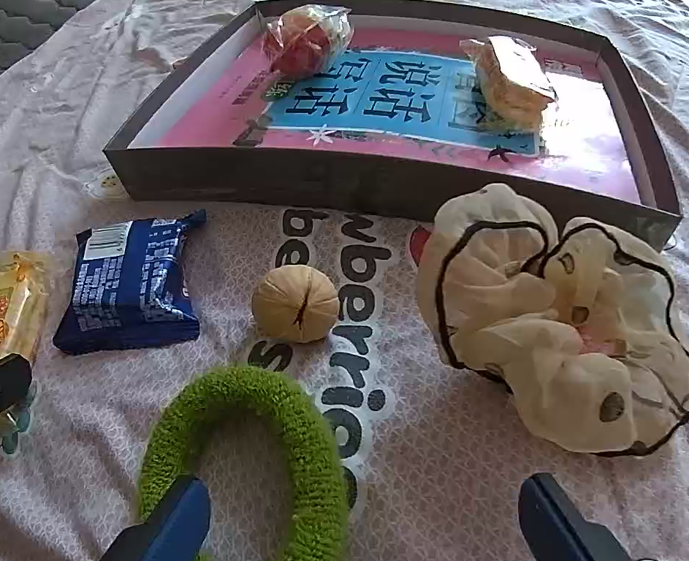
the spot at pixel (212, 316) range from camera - 188mm
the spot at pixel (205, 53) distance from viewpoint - 306mm
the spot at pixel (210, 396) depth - 136mm
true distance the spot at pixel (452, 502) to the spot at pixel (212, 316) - 124mm
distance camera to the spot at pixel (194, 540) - 95mm
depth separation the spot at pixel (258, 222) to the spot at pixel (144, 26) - 217mm
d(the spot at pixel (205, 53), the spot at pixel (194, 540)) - 330mm
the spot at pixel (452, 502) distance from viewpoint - 123mm
